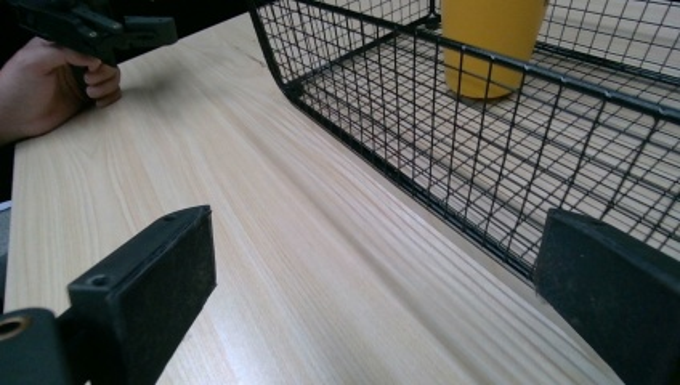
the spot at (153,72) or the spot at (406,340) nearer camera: spot at (406,340)
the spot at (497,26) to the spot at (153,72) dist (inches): 16
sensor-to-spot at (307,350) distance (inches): 7
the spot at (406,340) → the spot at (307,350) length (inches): 2
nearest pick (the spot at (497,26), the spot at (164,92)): spot at (497,26)
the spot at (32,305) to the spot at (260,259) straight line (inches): 6
